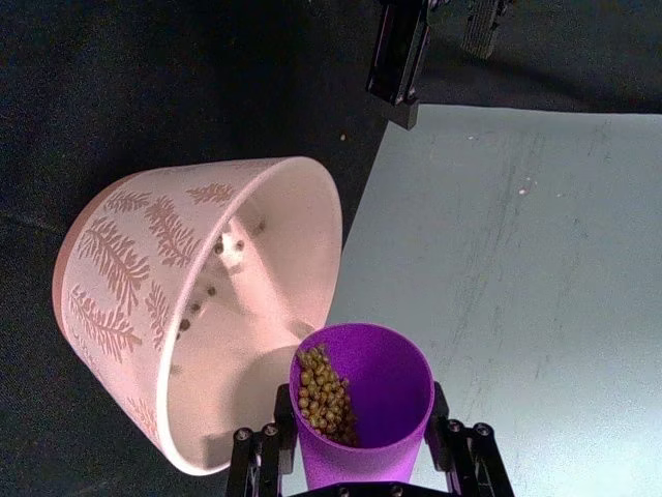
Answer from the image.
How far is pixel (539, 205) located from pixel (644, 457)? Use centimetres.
40.6 centimeters
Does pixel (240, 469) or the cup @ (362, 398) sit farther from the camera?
The cup @ (362, 398)
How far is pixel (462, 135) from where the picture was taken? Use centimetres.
78.6 centimeters
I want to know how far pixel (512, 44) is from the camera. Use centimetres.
67.8 centimeters
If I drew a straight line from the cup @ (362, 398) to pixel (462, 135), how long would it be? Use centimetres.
71.8 centimeters
